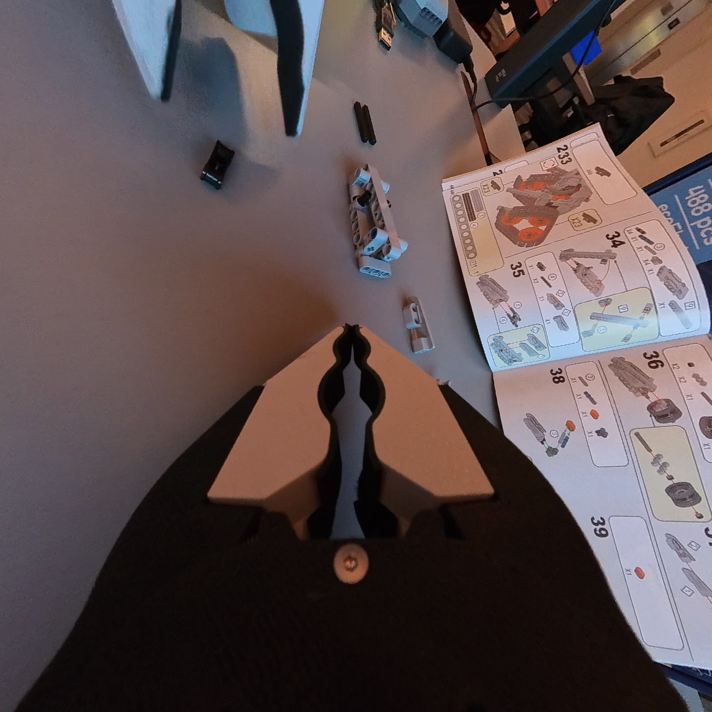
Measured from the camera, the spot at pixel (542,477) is 6.8 centimeters away.
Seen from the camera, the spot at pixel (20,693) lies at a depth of 7.1 centimeters.
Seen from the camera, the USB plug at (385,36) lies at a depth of 26.6 centimeters.
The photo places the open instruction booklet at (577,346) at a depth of 21.1 centimeters.
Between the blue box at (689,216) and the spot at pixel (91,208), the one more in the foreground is the spot at pixel (91,208).
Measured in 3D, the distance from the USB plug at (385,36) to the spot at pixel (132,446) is 36.9 centimeters.
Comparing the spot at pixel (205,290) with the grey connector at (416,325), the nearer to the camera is the spot at pixel (205,290).
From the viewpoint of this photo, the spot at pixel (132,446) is 9.5 centimeters away.
